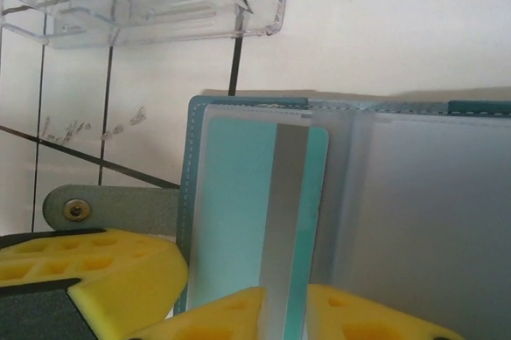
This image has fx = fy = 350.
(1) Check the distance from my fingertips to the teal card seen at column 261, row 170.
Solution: approx 44 mm
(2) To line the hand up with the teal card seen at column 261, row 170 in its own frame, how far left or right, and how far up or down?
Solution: left by 8 mm, up by 22 mm
